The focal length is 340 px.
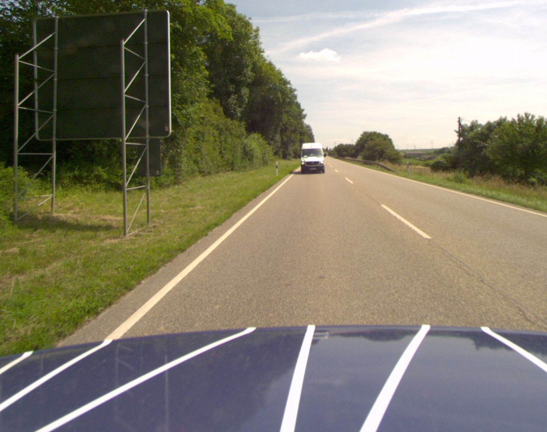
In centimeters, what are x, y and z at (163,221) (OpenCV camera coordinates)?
(-282, 8, 950)

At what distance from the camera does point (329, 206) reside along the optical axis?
11.1 meters

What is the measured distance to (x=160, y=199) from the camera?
1324 centimetres

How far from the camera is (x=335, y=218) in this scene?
9.01 meters

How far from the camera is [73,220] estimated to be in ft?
29.4

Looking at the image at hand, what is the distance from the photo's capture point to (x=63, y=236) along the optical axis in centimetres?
769

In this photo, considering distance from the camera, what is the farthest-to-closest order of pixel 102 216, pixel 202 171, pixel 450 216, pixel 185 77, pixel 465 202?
1. pixel 202 171
2. pixel 185 77
3. pixel 465 202
4. pixel 102 216
5. pixel 450 216

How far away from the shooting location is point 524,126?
110 feet

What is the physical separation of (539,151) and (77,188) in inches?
1565

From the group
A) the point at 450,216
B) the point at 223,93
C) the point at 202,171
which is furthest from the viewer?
the point at 223,93

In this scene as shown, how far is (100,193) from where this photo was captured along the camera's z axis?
12058 mm

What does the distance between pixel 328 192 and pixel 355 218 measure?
6.61 m

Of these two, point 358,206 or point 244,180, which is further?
point 244,180

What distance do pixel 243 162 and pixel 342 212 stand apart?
20.6 metres

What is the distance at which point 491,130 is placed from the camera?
1743 inches

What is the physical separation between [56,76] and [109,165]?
15.1ft

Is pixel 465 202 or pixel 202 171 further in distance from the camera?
pixel 202 171

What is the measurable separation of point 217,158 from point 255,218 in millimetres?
14992

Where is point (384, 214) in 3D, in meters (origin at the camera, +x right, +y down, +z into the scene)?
(3.11, -0.03, 9.28)

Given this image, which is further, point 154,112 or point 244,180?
point 244,180

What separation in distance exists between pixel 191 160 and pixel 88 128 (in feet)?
35.3

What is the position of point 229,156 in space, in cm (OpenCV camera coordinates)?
(-311, -437, 2474)

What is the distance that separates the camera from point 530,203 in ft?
39.7
